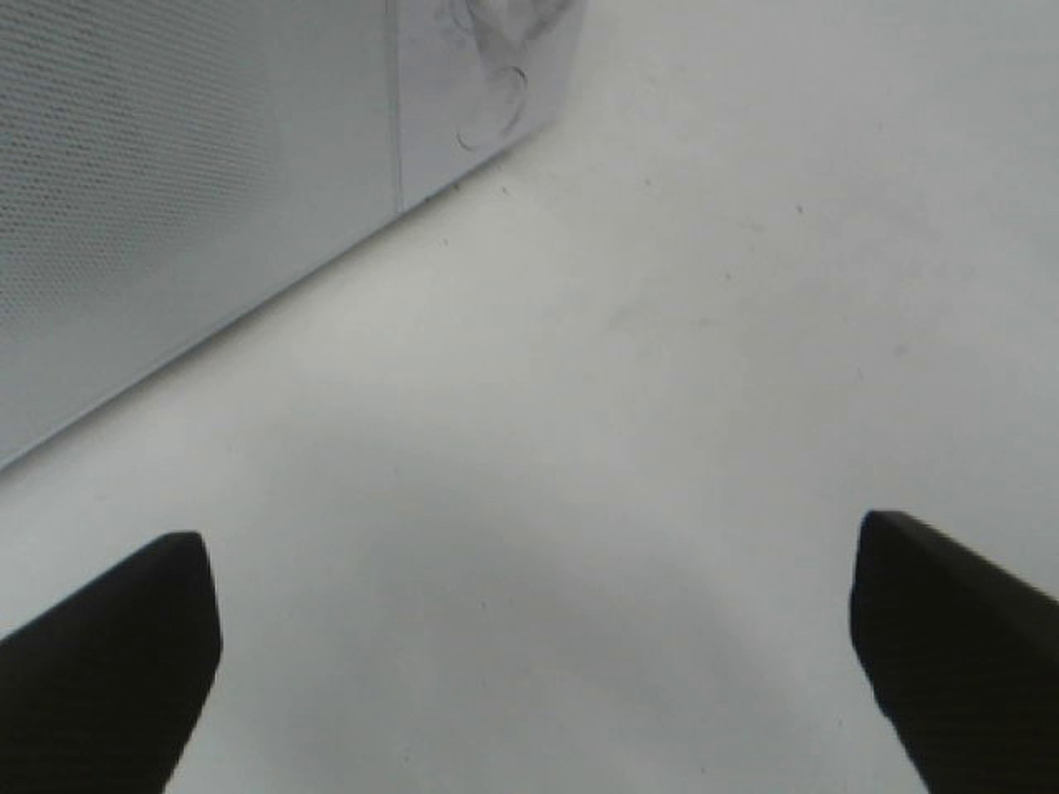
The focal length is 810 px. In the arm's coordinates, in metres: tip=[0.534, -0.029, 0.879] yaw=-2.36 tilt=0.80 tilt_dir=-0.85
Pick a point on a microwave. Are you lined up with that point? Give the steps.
Microwave: pixel (201, 149)
Spot straight below the gripper: (482, 663)
Error right in the image: about -0.088 m
Error up in the image: about 0.130 m
Image right, in the arm's axes = (cos(yaw), sin(yaw)) = (cos(-2.36), sin(-2.36)) = (-0.710, -0.704)
Image up, in the arm's axes = (-sin(yaw), cos(yaw)) = (0.704, -0.710)
Move = error right * image right + error up * image up = -0.088 * (-0.710, -0.704) + 0.130 * (0.704, -0.710) = (0.154, -0.030) m
Target = tip + move = (0.534, -0.029) + (0.154, -0.030) = (0.688, -0.059) m
Distance to move = sqrt(0.154^2 + (-0.030)^2) = 0.157 m
Lined up (within 0.02 m)? 0.157 >= 0.02, so no
